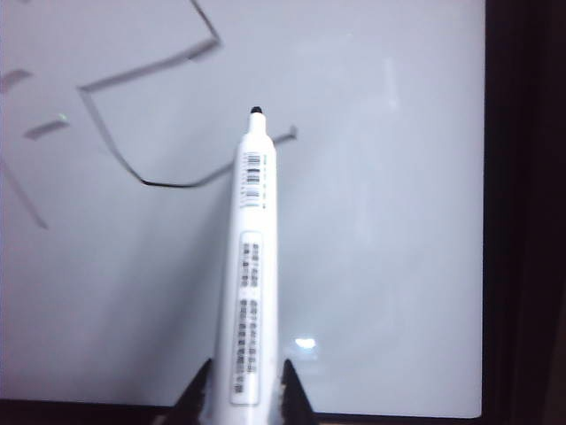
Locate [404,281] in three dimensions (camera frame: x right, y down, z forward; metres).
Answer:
(0.076, 0.043, 0.253)

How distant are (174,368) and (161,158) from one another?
0.219 m

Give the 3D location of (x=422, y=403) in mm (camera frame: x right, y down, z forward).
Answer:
(115, 156, 331)

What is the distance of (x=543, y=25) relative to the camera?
0.479ft

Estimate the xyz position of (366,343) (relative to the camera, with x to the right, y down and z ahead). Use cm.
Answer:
(6.1, 9.6, 29.7)

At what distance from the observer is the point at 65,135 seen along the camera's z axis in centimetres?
22.9

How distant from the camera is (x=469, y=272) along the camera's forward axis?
241 mm

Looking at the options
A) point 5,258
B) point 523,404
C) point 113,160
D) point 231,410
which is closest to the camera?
point 231,410

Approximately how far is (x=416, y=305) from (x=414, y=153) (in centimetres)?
11.5

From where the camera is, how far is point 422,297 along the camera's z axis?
260 mm

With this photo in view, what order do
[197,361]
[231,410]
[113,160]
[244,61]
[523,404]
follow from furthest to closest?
[197,361] > [523,404] > [113,160] > [244,61] > [231,410]

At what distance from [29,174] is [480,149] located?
258 millimetres

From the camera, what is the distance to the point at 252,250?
0.107 metres

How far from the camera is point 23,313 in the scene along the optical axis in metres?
0.355

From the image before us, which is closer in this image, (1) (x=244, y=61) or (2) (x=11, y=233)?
(1) (x=244, y=61)

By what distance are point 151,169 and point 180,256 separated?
0.068 metres

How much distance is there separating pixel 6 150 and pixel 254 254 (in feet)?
0.705

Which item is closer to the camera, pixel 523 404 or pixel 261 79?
pixel 261 79

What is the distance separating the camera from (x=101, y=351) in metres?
0.369

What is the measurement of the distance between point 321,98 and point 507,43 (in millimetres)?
79

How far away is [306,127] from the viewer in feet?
0.657

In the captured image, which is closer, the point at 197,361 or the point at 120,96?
the point at 120,96

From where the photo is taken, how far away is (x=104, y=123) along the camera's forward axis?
21.9 centimetres
